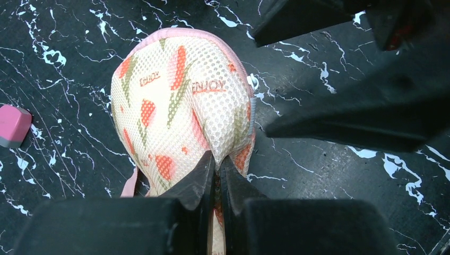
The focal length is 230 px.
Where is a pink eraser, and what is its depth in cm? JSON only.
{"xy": [14, 116], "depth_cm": 30.9}
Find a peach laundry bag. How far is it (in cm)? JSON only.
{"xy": [183, 99], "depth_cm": 14.5}
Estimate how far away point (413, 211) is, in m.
0.242
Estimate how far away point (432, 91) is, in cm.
7.4
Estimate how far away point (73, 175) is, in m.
0.306
